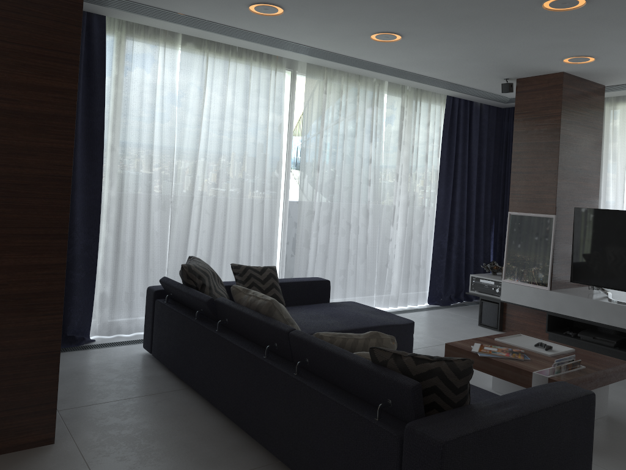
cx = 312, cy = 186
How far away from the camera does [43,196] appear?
99.9 inches

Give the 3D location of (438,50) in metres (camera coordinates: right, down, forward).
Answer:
(1.07, -1.16, 4.60)

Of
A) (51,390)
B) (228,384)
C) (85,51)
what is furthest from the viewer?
(85,51)

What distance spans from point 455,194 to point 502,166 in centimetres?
91

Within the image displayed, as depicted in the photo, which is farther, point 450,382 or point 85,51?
point 85,51

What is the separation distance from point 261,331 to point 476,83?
4.04 m

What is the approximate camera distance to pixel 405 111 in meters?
6.21

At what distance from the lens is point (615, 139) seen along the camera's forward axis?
6105mm

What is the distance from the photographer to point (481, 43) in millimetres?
4316

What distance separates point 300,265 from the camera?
5437 millimetres

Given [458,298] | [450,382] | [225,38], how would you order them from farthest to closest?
[458,298] > [225,38] > [450,382]

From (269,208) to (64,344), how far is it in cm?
210

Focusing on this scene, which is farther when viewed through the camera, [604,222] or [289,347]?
[604,222]

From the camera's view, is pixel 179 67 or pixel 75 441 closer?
pixel 75 441

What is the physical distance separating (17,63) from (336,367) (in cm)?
198

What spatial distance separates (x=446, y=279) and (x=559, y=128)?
249cm

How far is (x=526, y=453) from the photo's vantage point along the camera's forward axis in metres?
2.03

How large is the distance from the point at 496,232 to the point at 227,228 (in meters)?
3.92

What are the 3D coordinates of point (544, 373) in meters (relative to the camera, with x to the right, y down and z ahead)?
(1.33, 1.07, 3.11)

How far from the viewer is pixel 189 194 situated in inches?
186

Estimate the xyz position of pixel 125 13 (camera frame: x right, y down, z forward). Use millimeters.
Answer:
(-1425, -1319, 4107)

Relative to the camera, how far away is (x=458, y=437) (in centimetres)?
180

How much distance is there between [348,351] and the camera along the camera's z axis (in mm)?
2322
